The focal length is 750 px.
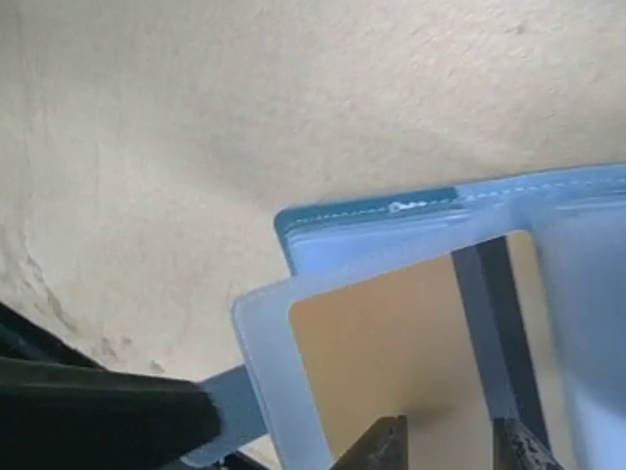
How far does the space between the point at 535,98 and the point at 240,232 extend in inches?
4.55

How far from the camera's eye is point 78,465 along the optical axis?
0.505 ft

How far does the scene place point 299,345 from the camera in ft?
0.53

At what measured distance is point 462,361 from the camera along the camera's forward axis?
15.6 cm

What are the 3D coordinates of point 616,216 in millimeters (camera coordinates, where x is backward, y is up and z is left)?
(-137, 4, -58)

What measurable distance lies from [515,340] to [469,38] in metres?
0.07

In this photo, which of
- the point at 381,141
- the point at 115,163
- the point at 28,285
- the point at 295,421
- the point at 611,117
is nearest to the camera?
the point at 611,117

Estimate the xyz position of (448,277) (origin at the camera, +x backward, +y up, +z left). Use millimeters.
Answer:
(-156, -9, -29)

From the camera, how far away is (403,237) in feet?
0.60

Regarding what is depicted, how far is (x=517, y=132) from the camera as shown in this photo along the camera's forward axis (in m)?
0.16

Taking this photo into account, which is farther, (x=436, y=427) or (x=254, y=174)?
(x=254, y=174)

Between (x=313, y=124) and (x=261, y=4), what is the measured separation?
0.106ft

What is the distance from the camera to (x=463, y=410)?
156mm

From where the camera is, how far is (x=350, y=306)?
0.16 m

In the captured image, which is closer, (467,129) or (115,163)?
(467,129)

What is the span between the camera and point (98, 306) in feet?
1.09

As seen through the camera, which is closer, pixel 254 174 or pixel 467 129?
pixel 467 129

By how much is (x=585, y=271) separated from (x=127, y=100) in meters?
0.17

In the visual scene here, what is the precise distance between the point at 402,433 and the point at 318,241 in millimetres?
91

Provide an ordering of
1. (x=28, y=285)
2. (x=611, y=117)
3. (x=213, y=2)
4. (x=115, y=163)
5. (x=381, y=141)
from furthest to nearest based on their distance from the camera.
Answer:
(x=28, y=285) → (x=115, y=163) → (x=213, y=2) → (x=381, y=141) → (x=611, y=117)

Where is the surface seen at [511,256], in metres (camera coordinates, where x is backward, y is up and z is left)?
(-0.154, -0.004, -0.042)

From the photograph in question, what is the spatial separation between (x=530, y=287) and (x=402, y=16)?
67 mm

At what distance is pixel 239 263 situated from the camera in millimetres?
247
